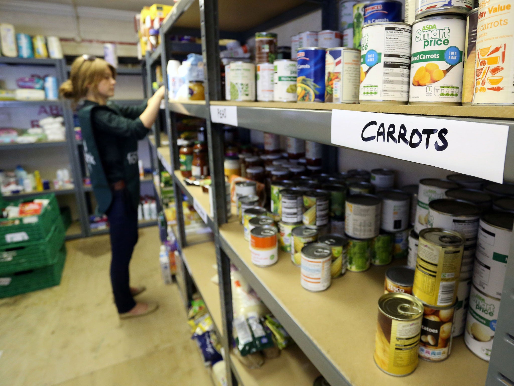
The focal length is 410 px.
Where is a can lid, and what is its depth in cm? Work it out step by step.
Location: (400, 306)
Endpoints: (378, 301), (422, 310)
Apparent size = √((422 - 378)² + (310 - 301)²) = 45 px
Real size ≈ 7.2 cm
Depth = focal length × real size / apparent size = 410 × 7.2 / 45 = 65.6 cm
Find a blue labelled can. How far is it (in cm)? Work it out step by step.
Location: (310, 74)
Endpoints: (310, 101), (311, 47)
Apparent size = √((311 - 310)² + (101 - 47)²) = 54 px
Real size ≈ 9.9 cm
Depth = focal length × real size / apparent size = 410 × 9.9 / 54 = 75.2 cm
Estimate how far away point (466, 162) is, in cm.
42.8
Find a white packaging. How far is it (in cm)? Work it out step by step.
Location: (437, 60)
Endpoints: (432, 103), (442, 16)
Apparent size = √((442 - 432)² + (103 - 16)²) = 88 px
Real size ≈ 11.0 cm
Depth = focal length × real size / apparent size = 410 × 11.0 / 88 = 51.2 cm
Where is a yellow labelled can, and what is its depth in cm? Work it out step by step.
Location: (398, 333)
Endpoints: (395, 376), (400, 293)
Apparent size = √((400 - 395)² + (376 - 293)²) = 83 px
Real size ≈ 12.7 cm
Depth = focal length × real size / apparent size = 410 × 12.7 / 83 = 62.7 cm
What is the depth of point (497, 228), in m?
0.603
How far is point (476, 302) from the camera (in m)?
0.662
